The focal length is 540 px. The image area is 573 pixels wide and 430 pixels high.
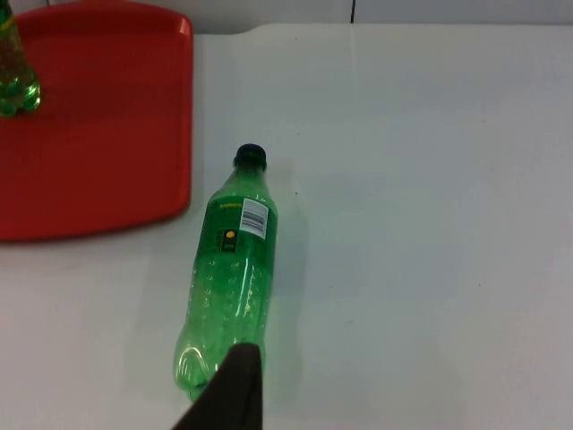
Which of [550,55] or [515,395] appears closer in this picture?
[515,395]

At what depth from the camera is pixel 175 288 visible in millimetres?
460

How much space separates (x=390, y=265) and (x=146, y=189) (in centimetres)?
24.2

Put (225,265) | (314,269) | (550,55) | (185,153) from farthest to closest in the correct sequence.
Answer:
1. (550,55)
2. (185,153)
3. (314,269)
4. (225,265)

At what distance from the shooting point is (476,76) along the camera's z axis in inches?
25.61

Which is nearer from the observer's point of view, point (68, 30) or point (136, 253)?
point (136, 253)

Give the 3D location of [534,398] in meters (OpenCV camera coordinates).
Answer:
(0.182, 0.122, 0.402)

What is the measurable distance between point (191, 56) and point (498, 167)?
1.229ft

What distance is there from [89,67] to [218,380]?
639 mm

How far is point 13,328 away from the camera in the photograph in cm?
43.6

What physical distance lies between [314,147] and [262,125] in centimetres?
6.5

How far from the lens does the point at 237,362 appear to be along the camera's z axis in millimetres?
104

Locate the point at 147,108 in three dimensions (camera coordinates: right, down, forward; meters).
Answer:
(-0.153, -0.135, 0.606)

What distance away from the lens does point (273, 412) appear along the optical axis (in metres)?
0.394

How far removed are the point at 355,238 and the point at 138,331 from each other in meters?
0.204

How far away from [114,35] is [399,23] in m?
0.369

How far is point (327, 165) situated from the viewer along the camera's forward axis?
0.555 metres

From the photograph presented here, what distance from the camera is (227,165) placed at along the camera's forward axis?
1.818ft

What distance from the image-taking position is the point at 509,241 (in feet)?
1.619

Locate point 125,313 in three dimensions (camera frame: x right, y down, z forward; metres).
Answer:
(-0.129, 0.068, 0.444)

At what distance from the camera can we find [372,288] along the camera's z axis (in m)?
0.460

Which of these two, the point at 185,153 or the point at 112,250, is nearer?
the point at 112,250

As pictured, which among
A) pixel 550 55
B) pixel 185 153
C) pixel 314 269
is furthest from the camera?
pixel 550 55
